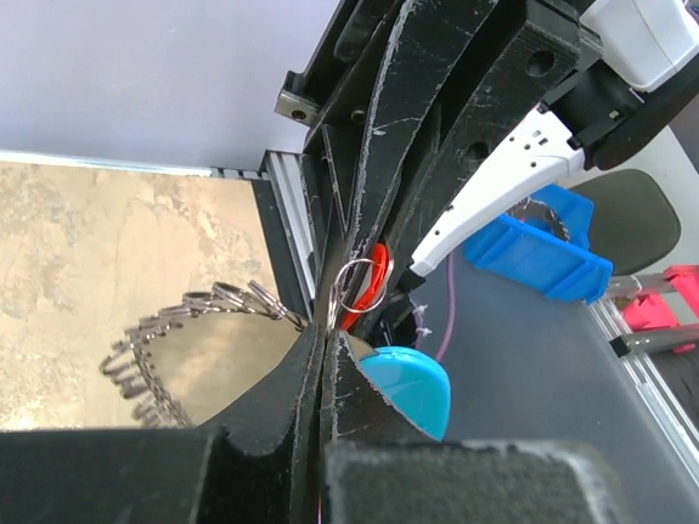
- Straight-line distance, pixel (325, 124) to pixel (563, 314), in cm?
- 71.8 centimeters
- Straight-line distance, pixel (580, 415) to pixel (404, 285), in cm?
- 37.5 centimeters
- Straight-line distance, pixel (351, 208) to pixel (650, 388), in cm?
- 79.6 centimeters
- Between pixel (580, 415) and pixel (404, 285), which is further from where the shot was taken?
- pixel (580, 415)
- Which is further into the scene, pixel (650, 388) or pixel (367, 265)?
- pixel (650, 388)
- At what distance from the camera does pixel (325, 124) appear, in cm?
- 18.1 centimeters
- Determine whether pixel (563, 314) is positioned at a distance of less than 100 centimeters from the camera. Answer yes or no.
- yes
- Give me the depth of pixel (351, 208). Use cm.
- 16.5 centimeters
